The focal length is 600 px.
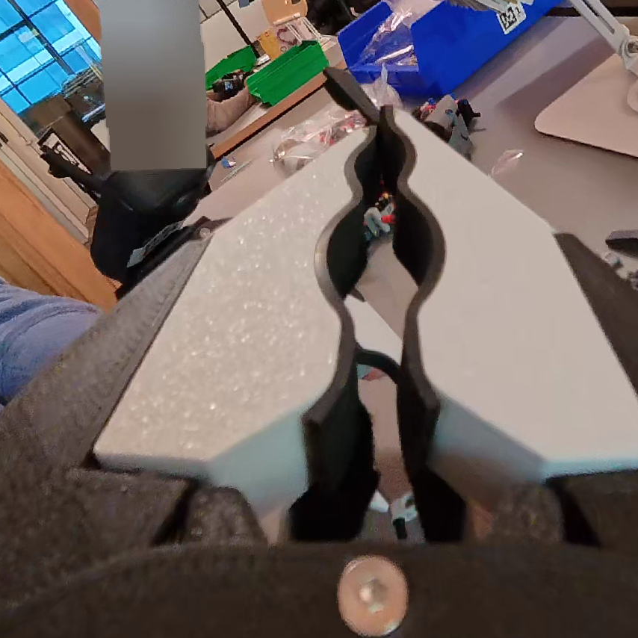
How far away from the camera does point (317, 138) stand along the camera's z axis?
0.767m

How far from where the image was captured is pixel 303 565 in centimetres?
5.8

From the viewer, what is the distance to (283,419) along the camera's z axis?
2.86 inches

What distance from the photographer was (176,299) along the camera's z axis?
87 mm

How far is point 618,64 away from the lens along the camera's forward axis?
49.8 cm

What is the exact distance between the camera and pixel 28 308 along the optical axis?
0.423 m

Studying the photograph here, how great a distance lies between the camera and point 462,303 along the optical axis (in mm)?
83

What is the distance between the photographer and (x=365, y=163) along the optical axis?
0.376ft

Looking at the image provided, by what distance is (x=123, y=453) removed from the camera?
71 mm
